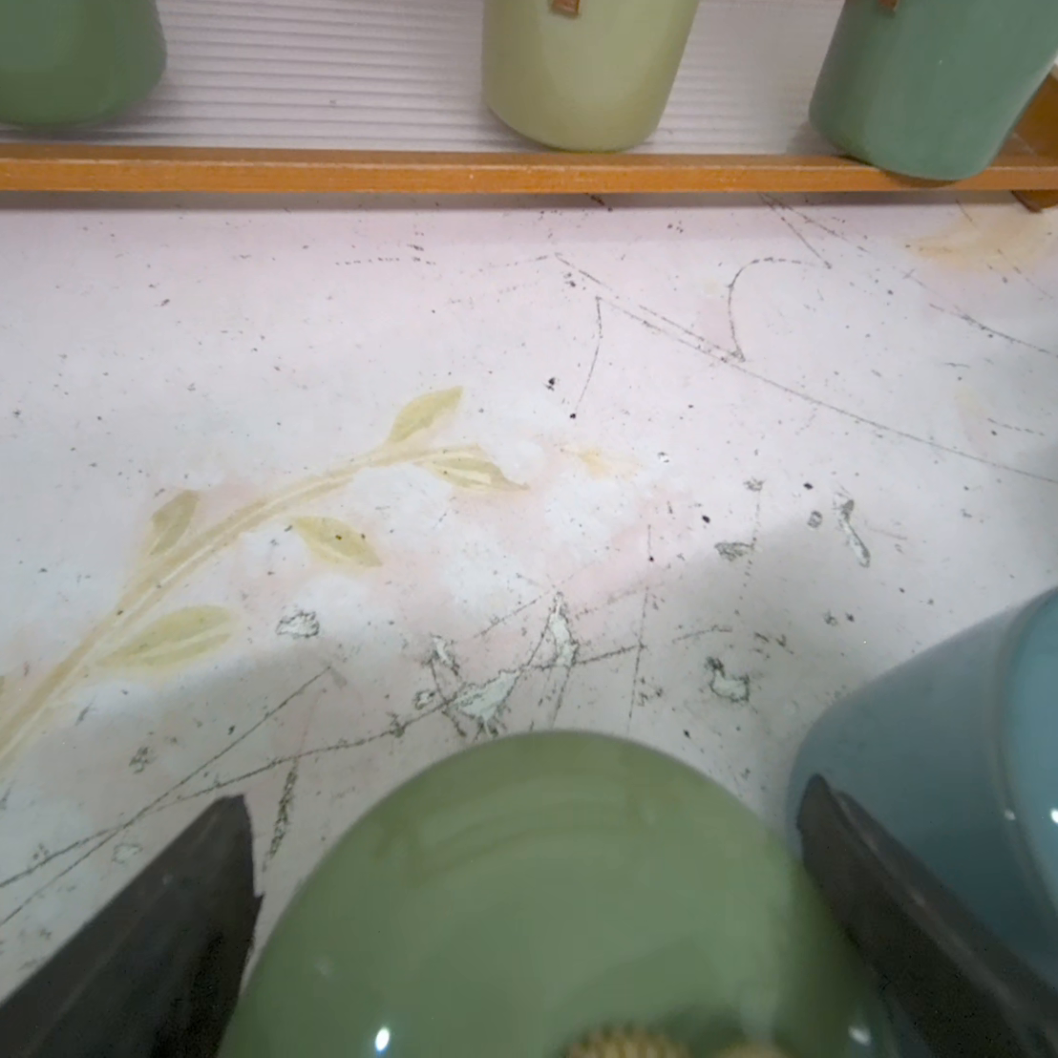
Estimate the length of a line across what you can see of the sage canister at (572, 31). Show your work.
Actual size ≈ 7.4 cm
Endpoints: (483, 31), (688, 31)
Apparent size = 688 - 483 = 205 px
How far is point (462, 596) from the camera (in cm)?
17.1
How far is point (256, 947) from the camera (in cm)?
12.8
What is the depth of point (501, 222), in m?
0.250
